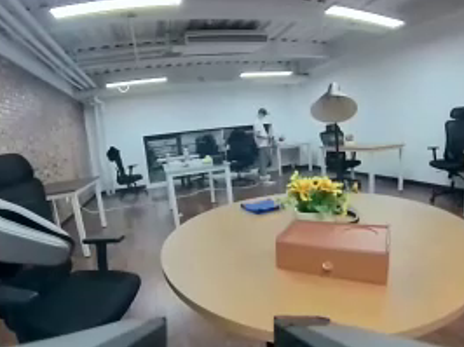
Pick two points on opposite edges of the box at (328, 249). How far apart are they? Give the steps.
Actual span ≈ 22.8 cm
Edge pixels: (275, 243), (388, 256)
Span in pixels = √((388 − 275)² + (256 − 243)²) = 114 px
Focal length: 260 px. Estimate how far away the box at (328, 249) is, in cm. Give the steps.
Depth = focal length × actual span ÷ span in pixels = 260 × 22.8 ÷ 114 = 52.0 cm
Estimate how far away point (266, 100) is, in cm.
561.1
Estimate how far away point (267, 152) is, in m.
5.259
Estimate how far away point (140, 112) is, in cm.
537.4
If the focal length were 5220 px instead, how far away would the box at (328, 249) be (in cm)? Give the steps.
Depth = focal length × actual span ÷ span in pixels = 5220 × 22.8 ÷ 114 = 1044.0 cm
